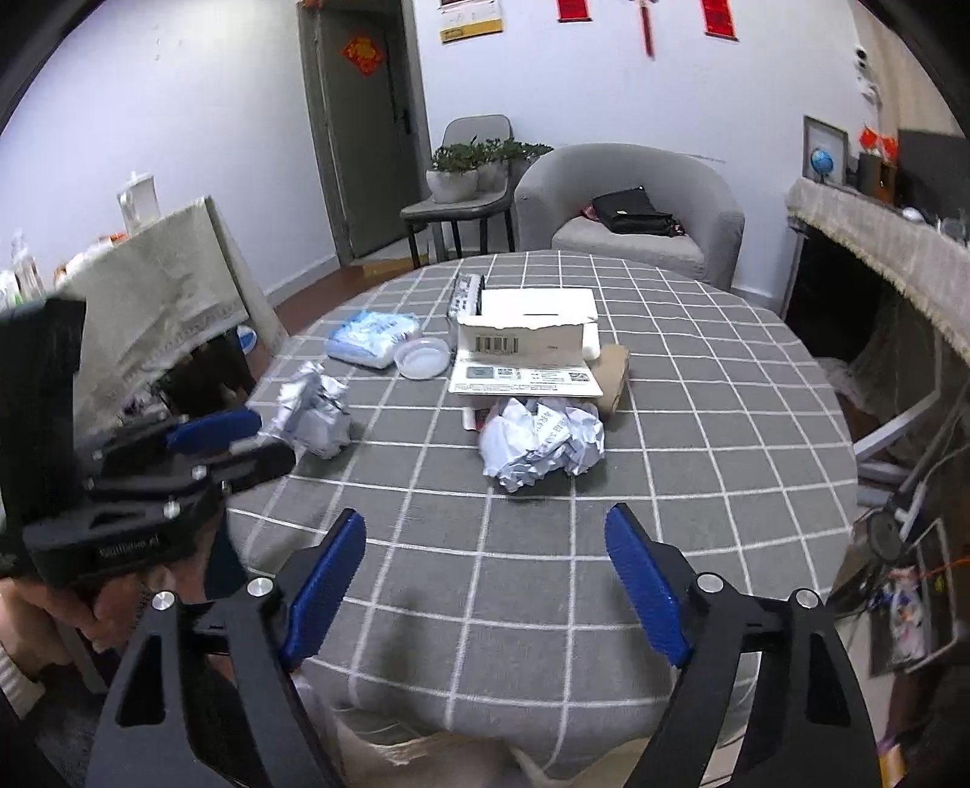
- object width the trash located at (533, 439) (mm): 36
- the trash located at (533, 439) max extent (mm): 61
